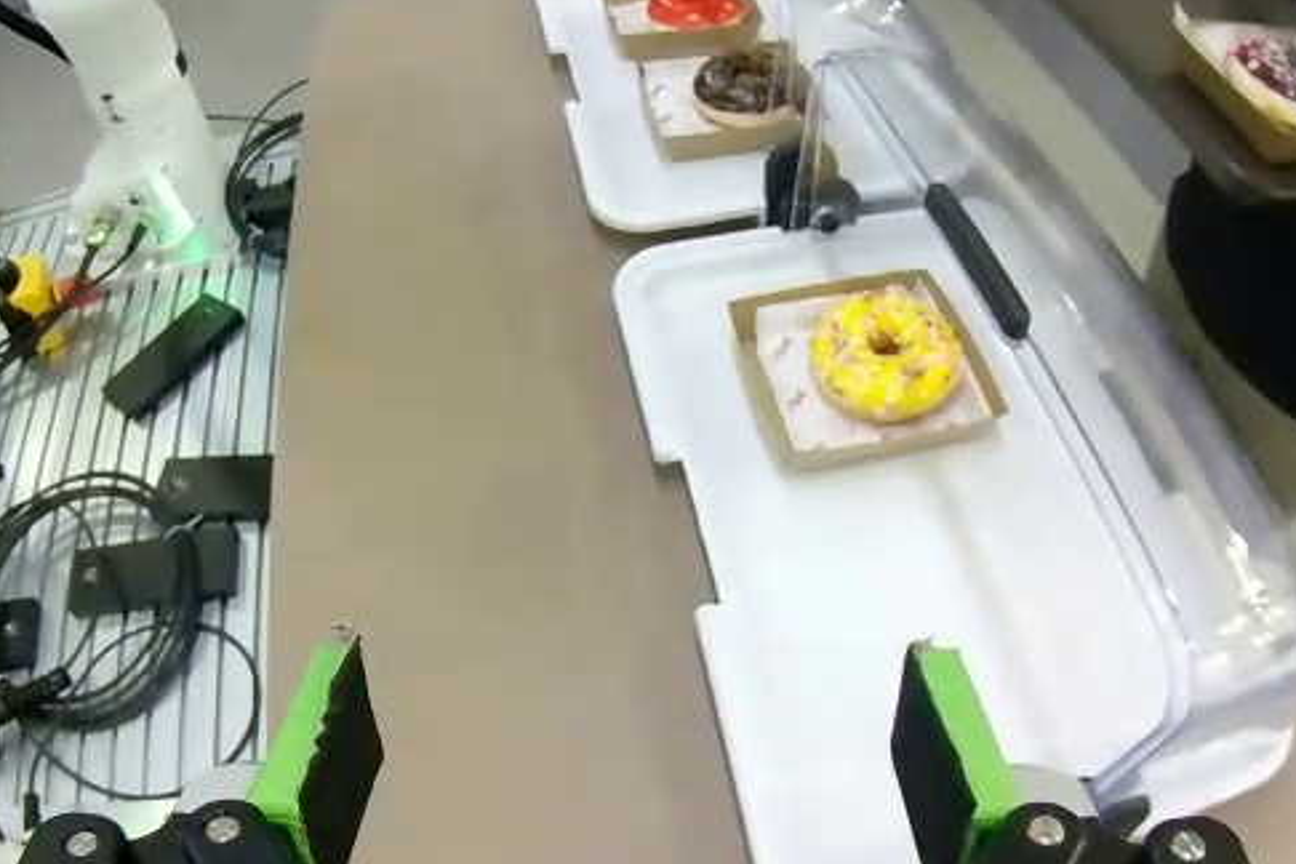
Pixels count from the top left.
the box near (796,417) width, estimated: 15.1 cm
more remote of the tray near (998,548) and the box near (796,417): The box
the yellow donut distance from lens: 59.7 cm
